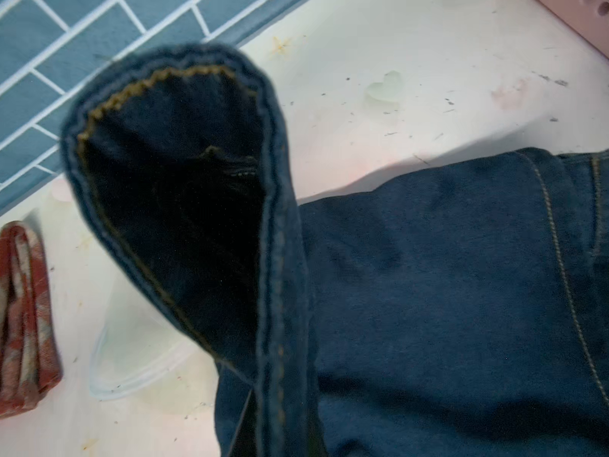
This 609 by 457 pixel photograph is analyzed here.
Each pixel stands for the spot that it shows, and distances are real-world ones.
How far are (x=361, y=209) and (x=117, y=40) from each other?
0.326 m

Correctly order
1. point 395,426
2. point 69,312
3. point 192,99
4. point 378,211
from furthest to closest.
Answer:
1. point 69,312
2. point 378,211
3. point 395,426
4. point 192,99

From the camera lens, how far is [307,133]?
10.94 inches

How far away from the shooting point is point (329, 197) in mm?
245

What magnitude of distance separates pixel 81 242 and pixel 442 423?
0.407 m

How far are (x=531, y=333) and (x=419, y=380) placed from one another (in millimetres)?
76

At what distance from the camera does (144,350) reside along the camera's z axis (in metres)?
0.246

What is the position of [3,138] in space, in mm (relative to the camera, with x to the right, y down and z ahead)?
(-387, -110, 295)

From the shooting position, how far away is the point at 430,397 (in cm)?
18.2

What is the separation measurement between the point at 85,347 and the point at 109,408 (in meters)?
0.070

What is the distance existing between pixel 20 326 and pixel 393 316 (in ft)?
1.348

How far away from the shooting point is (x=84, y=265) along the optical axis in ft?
0.933

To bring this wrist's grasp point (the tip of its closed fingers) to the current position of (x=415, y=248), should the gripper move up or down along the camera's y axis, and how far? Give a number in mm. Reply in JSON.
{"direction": "up", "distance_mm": 42}

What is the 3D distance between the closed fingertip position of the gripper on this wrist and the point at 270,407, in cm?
4.1

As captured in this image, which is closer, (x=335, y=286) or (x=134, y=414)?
(x=335, y=286)

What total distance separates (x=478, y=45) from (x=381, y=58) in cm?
8.4

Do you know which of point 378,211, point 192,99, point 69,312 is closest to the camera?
point 192,99

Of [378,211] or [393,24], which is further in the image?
[393,24]

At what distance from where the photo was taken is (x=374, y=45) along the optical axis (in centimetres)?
29.1

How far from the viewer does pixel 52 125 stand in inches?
12.38

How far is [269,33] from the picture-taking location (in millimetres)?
319

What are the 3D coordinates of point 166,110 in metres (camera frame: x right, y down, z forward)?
(-0.035, -0.028, 0.063)

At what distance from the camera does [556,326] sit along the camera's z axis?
18.0cm

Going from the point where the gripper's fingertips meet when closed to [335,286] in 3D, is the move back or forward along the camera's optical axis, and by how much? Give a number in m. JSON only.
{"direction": "forward", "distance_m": 0.121}

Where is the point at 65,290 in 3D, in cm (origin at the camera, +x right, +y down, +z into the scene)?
(-29.6, 7.1, 28.1)

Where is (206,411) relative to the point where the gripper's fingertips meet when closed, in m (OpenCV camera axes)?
(-0.081, 0.105, 0.133)
